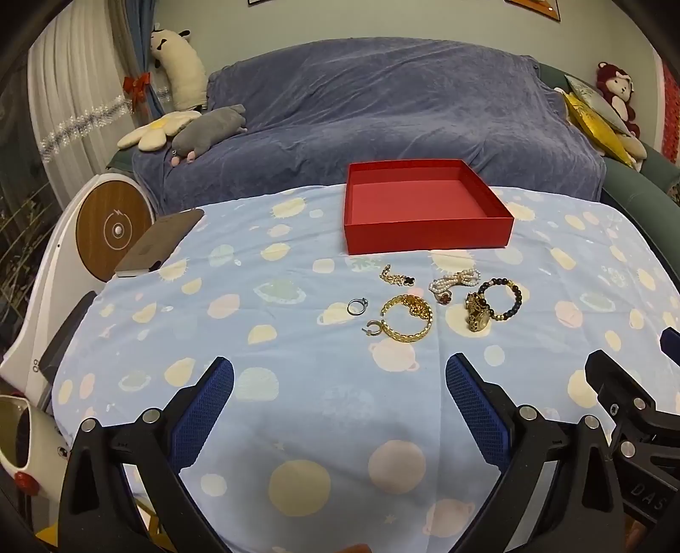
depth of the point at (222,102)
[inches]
About 47.2 inches.
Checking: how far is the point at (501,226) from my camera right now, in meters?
About 0.309 meters.
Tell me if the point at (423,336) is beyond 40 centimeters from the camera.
No.
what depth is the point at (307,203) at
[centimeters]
About 48.6 centimeters.
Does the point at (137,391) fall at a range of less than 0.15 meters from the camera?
No.
